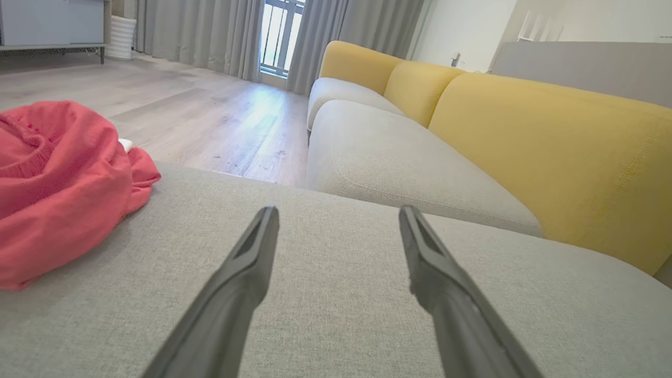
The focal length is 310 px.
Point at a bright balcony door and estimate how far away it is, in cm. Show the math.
Pixel: (280, 15)
Edge pixels: (263, 7), (301, 16)
Size in pixels = sqrt((301 - 263)**2 + (16 - 7)**2) = 39 px
Real size ~ 43.2 cm
Depth = focal length * real size / size in pixels = 310 * 43.2 / 39 = 343.4 cm
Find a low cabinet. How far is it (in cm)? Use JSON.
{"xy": [31, 15], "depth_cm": 164.0}
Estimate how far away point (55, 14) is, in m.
1.807
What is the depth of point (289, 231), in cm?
33.6
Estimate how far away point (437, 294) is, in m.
0.075
